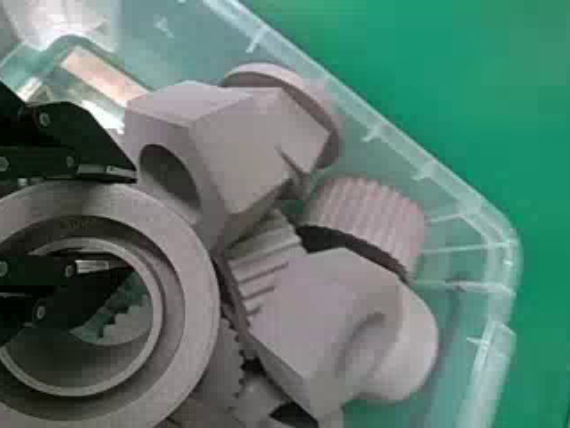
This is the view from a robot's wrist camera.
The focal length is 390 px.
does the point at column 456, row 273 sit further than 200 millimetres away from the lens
yes
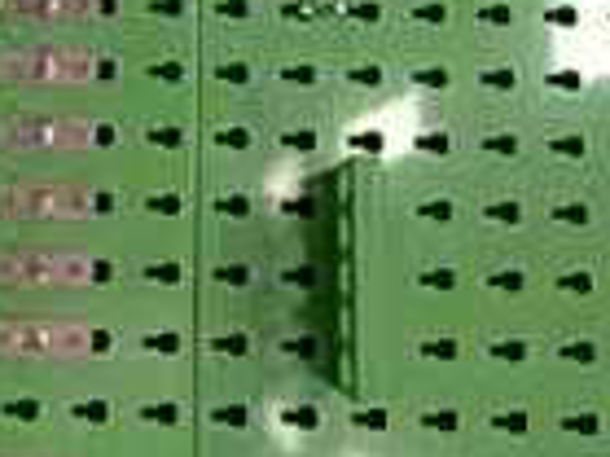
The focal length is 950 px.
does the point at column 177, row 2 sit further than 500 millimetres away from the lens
yes
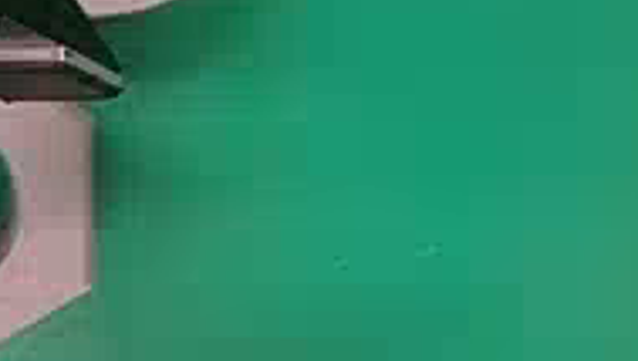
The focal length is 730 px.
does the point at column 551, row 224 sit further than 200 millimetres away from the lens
yes
